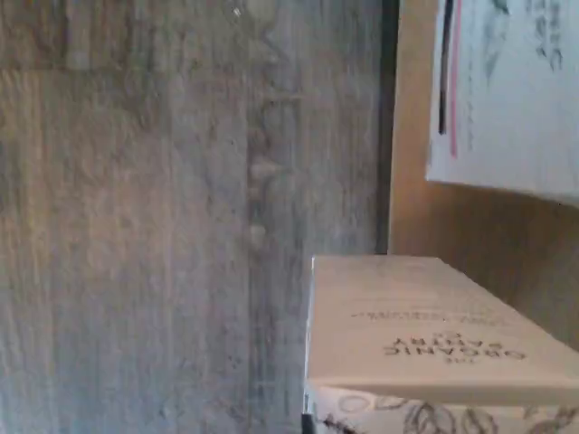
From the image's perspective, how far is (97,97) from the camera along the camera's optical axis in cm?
38.4

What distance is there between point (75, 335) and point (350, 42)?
0.955ft

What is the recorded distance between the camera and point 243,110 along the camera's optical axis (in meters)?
0.39

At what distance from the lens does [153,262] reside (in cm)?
40.0

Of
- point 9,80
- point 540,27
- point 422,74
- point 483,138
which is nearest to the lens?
point 540,27

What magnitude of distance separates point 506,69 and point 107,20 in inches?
11.40

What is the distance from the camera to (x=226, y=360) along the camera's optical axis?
0.41m

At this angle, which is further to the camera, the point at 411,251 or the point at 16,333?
the point at 16,333

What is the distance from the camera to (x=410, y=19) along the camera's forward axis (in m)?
0.32

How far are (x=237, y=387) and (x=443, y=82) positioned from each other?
0.869ft

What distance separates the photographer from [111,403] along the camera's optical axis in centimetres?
41.3

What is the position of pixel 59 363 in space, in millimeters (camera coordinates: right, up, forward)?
(-177, -102, 408)

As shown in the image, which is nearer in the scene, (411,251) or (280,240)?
(411,251)

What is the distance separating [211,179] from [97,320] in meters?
0.14

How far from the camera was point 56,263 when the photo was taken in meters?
0.40

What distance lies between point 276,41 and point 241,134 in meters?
0.07

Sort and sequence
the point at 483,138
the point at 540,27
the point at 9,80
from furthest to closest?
the point at 9,80, the point at 483,138, the point at 540,27

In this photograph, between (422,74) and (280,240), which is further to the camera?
(280,240)

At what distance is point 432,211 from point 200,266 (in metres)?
0.17

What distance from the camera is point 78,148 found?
389mm

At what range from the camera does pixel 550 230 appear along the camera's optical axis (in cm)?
32.7

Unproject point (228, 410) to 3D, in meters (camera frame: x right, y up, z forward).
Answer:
(-0.052, -0.139, 0.415)

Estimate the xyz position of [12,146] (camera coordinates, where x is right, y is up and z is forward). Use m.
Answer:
(-0.201, 0.056, 0.388)
